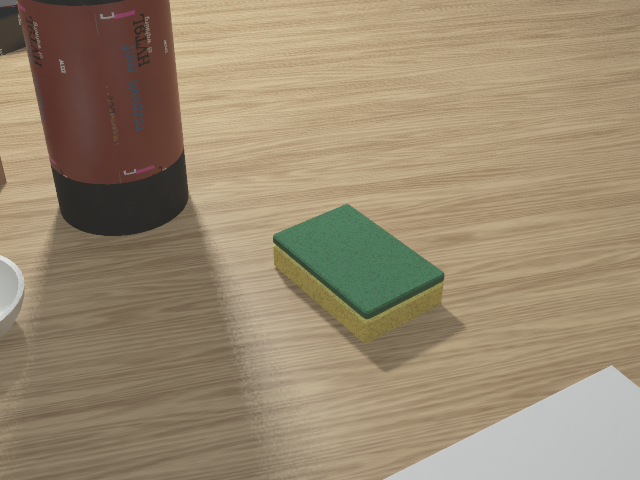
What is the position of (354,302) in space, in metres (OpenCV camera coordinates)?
(0.019, 0.034, 0.469)

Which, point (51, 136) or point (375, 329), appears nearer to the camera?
point (375, 329)

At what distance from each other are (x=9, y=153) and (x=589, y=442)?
1.584ft

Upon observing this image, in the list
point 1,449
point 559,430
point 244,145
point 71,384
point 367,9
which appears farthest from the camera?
point 367,9

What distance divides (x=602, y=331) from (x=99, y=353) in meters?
0.28

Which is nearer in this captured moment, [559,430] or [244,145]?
[559,430]

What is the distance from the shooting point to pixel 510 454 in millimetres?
326

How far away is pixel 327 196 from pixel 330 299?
128 mm

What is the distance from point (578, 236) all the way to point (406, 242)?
114mm

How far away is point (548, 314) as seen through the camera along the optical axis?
19.64 inches

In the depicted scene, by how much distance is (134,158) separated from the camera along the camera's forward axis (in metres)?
0.53

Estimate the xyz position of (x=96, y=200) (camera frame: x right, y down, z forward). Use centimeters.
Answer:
(-14.2, -2.5, 54.4)

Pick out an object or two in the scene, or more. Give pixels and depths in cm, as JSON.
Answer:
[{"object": "sponge", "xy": [358, 271], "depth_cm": 49.1}]

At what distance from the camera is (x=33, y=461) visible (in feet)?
1.34

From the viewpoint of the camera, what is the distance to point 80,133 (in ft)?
1.69

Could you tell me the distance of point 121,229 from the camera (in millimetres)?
557

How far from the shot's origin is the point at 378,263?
497 millimetres

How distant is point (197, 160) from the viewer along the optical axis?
2.094 ft
